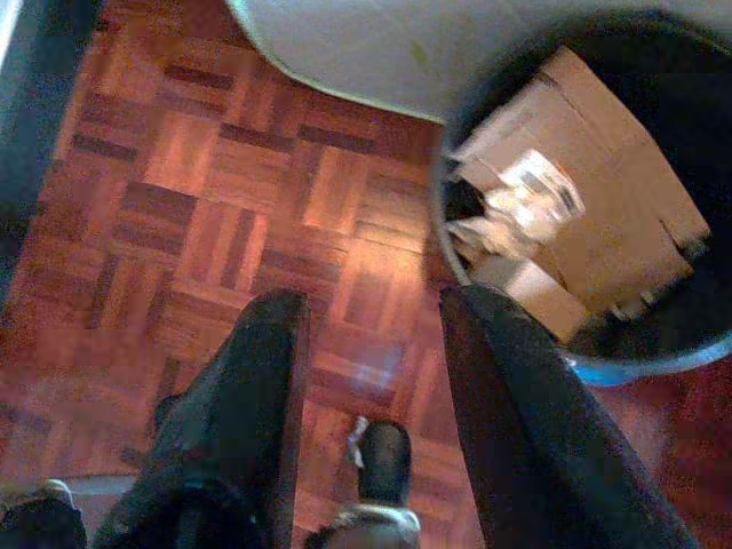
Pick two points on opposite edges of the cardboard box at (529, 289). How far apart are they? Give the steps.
Physical size ≈ 12.5 cm
Edges: (484, 257), (580, 325)
Size in the image = √((580 − 484)² + (325 − 257)²) = 118 px
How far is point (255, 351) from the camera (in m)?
0.069
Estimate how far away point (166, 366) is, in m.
0.711
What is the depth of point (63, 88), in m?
0.758
